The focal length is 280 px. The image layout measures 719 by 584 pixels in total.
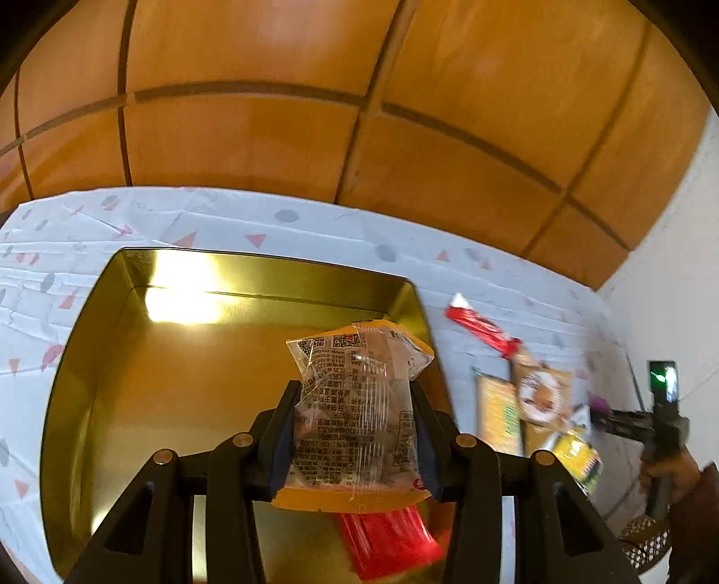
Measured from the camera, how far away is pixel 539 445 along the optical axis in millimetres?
221

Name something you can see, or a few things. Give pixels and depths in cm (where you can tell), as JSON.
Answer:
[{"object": "white wall", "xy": [674, 270]}, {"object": "red packet", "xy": [387, 539], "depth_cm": 13.9}, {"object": "open gold tin", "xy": [180, 360], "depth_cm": 19.3}, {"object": "tiled orange floor", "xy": [360, 112], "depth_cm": 29.6}, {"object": "red bar", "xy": [483, 328], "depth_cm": 29.8}]

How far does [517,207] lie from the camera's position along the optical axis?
1.327 feet

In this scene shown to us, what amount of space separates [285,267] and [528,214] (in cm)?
44.7

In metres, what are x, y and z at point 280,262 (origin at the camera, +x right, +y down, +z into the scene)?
(-0.061, -0.042, 0.222)

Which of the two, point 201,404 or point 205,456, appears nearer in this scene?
point 205,456

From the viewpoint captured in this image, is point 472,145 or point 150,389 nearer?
point 150,389

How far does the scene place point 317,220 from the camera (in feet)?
1.143

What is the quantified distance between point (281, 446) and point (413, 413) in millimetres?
51

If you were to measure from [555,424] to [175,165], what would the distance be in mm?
615

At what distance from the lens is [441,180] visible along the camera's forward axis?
1.242 ft

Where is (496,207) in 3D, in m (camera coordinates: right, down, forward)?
(0.247, -0.183, 0.409)

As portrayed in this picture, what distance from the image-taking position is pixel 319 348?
0.117 meters

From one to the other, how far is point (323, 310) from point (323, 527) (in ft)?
0.619

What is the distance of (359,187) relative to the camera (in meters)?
0.391

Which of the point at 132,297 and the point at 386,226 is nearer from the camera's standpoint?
the point at 132,297

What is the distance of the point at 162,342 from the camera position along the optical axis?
19.5cm

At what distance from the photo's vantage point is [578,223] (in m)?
0.413
